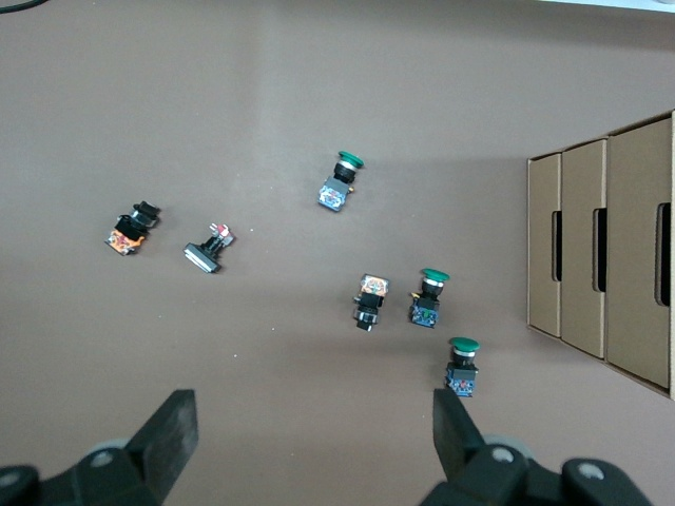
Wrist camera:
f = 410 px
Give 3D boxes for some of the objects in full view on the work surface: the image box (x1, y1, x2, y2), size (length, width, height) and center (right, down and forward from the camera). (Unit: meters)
1. beige cardboard box: [561, 139, 606, 358]; [0.228, 0.021, 0.158]; [0.279, -0.009, 0.508] m
2. beige cardboard box: [527, 153, 561, 337]; [0.231, 0.018, 0.072]; [0.276, -0.012, 0.551] m

